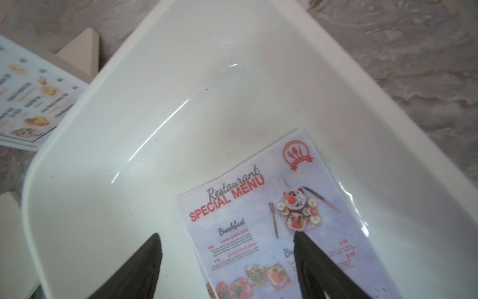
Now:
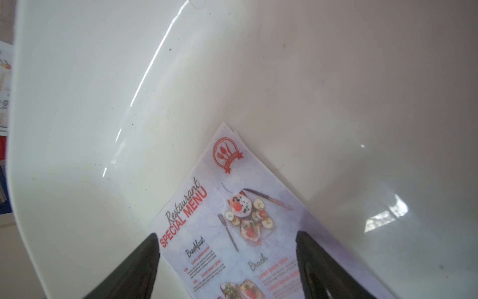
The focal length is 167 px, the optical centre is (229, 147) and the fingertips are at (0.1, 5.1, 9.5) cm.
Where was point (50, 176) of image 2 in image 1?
[68, 177]
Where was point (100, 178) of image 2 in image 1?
[110, 182]
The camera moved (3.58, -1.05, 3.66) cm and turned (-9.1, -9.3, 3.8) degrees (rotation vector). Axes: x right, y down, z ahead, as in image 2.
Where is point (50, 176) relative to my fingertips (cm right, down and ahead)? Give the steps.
Same point in image 1: (68, 177)
Lens distortion: small
Without the rotation = (68, 177) rotated by (9.1, 9.3, -3.8) degrees = (117, 156)
Parallax in x = 117 − 50 = 67 px
Pixels from centre = 117 − 229 = -112 px
Depth = (focal length × move right − pixels from centre × move ahead) ÷ parallax = (167 × 3.58 − (-112) × 3.66) ÷ 67 = (597.86 − (-409.92)) ÷ 67 = 1007.78 ÷ 67 = 15.0 cm
Right of the camera = (x − centre x) × depth ÷ focal length = (50 − 229) × 15.0 ÷ 167 = -16.1 cm
Down from the camera = (y − centre y) × depth ÷ focal length = (176 − 147) × 15.0 ÷ 167 = 2.6 cm
From the fingertips = (right, down, depth) − fingertips = (-16.1, 2.6, 15.0) − (0.1, 5.1, 9.5) = (-16.2, -2.5, 5.5) cm
Between the fingers? no
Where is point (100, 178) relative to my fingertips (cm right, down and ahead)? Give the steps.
Same point in image 1: (110, 182)
Lens distortion: small
Without the rotation = (110, 182) rotated by (9.1, 9.3, -3.8) degrees = (150, 159)
Parallax in x = 150 − 100 = 50 px
Pixels from centre = 150 − 229 = -79 px
Depth = (focal length × move right − pixels from centre × move ahead) ÷ parallax = (167 × 3.58 − (-79) × 3.66) ÷ 50 = (597.86 − (-289.14)) ÷ 50 = 887 ÷ 50 = 17.7 cm
Right of the camera ≈ -13.7 cm
Down from the camera ≈ 3.0 cm
From the fingertips = (right, down, depth) − fingertips = (-13.7, 3.0, 17.7) − (0.1, 5.1, 9.5) = (-13.8, -2.1, 8.2) cm
Between the fingers? no
